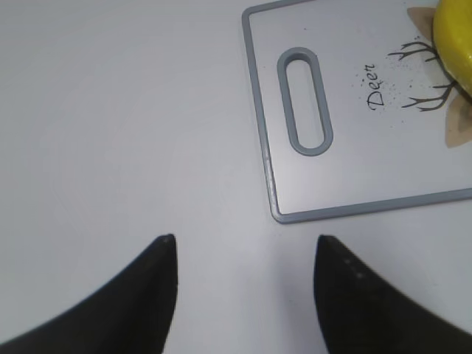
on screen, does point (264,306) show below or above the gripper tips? below
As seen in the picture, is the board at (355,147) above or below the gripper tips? above
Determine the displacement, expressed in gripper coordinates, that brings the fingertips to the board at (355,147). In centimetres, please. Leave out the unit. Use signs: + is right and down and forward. [10.5, 2.9, 22.0]
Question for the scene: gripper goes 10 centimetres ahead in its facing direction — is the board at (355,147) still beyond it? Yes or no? yes
